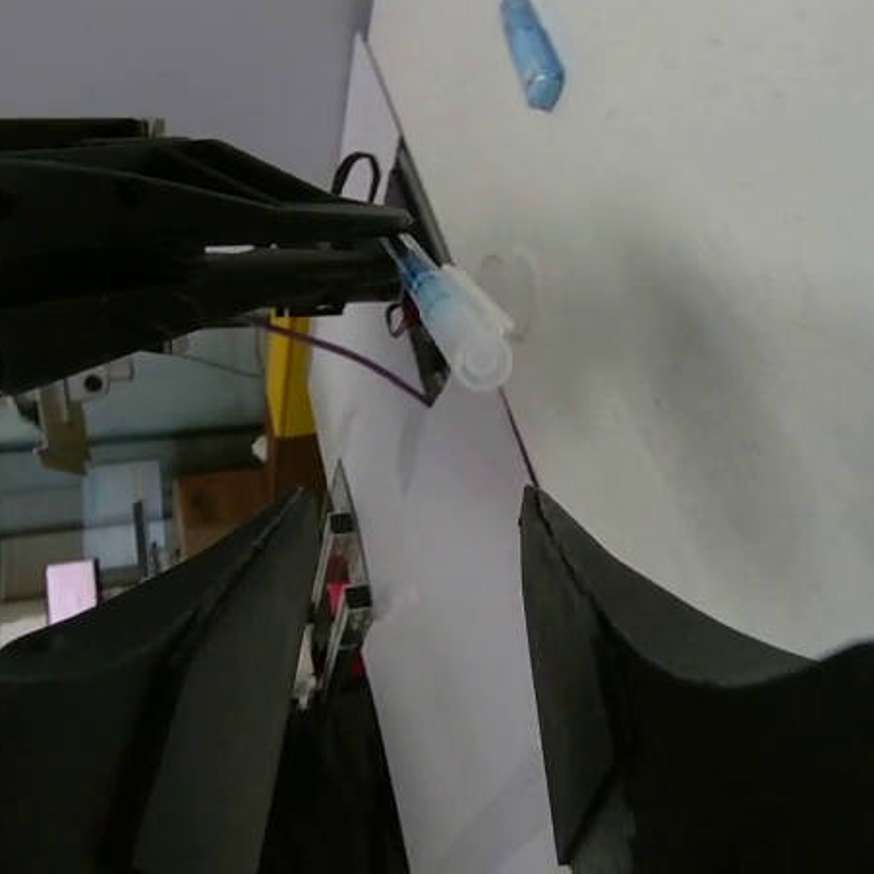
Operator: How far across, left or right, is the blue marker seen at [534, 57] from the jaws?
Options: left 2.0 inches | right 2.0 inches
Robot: right 2.0 inches
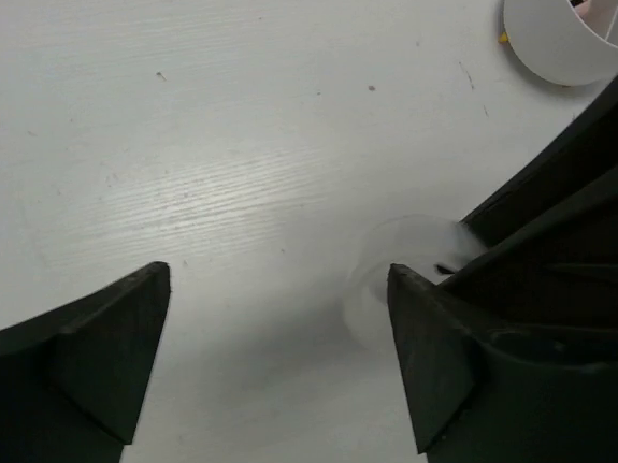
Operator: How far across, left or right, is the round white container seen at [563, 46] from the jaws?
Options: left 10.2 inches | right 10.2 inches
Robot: right 10.2 inches
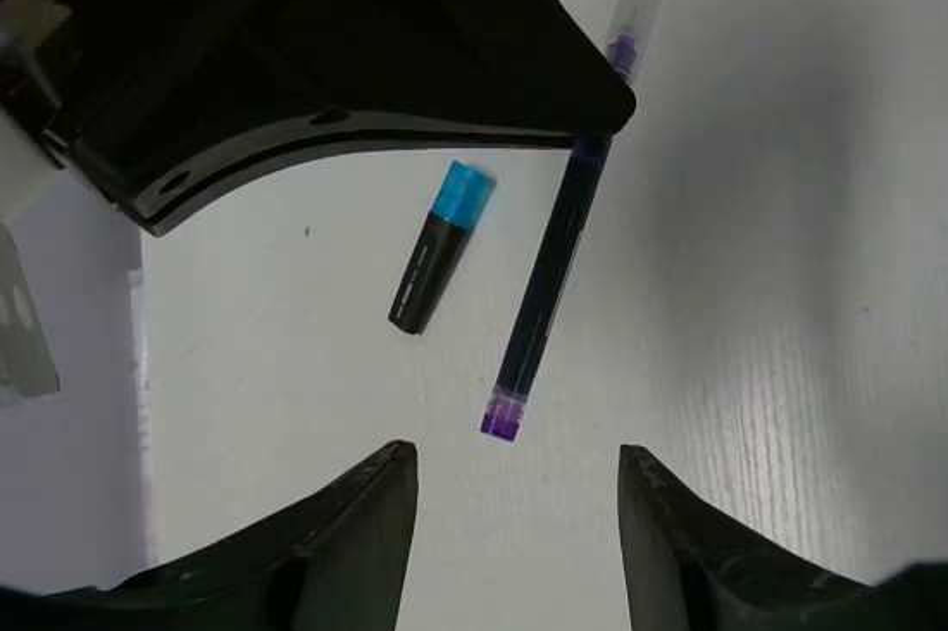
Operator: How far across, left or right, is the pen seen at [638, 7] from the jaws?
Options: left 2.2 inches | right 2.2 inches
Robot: right 2.2 inches
